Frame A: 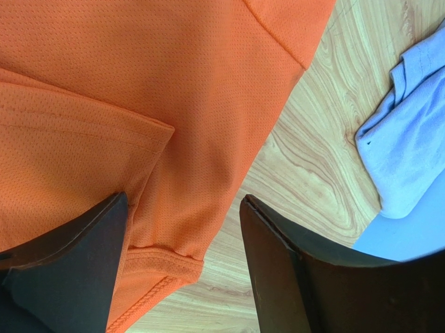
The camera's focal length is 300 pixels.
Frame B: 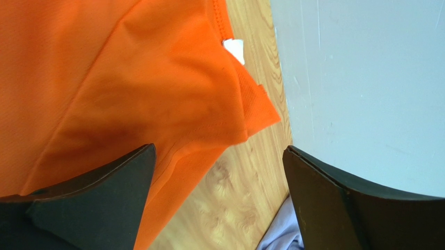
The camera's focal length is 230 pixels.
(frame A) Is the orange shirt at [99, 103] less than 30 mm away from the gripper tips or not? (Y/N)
N

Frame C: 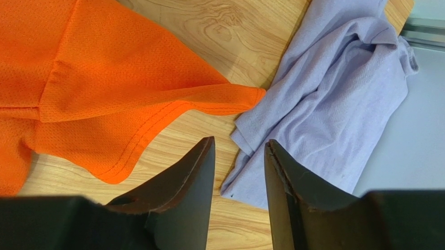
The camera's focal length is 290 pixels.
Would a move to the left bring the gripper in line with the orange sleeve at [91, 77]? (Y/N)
Y

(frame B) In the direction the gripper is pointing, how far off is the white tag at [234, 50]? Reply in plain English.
Looking down the gripper's axis, the fingertips are behind the white tag at [234, 50] by 102 mm.

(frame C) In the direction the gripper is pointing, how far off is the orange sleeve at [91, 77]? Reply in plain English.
The gripper's remaining advance to be level with the orange sleeve at [91, 77] is 37 mm.

